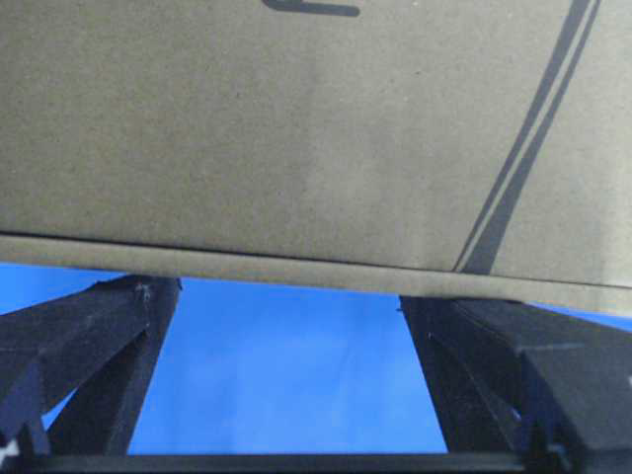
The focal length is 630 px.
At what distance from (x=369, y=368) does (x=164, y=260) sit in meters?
0.323

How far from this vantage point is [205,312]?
0.402 meters

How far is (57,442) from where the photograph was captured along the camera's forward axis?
0.403ft

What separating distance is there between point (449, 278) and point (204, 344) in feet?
1.013

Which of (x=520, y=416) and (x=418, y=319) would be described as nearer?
(x=520, y=416)

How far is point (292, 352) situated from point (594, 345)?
32.4 centimetres

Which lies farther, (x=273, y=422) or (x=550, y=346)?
(x=273, y=422)

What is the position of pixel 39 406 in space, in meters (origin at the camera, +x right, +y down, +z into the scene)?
(-0.039, 0.026, 0.092)

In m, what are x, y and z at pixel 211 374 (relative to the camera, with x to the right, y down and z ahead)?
(-0.060, 0.091, 0.403)

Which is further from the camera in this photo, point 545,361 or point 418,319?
point 418,319

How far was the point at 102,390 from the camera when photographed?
132 millimetres

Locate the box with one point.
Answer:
[296, 128]

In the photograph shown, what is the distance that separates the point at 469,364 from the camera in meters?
0.115

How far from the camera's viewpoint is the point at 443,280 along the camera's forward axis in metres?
0.115

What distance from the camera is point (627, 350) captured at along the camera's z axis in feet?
0.304

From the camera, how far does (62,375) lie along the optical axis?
9.9 centimetres

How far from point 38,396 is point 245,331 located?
0.315 m

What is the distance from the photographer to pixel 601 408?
87 mm
